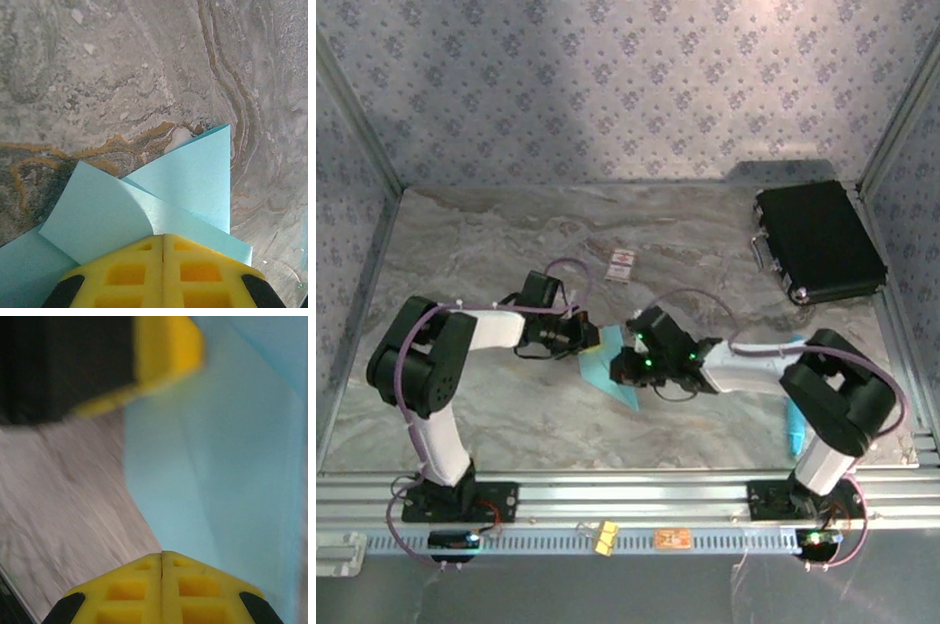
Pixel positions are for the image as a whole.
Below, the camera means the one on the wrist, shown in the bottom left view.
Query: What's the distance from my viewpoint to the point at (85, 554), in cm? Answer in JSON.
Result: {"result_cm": 19.5}
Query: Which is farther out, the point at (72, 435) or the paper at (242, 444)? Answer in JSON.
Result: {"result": "point at (72, 435)"}
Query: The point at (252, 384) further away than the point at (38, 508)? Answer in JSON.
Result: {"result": false}
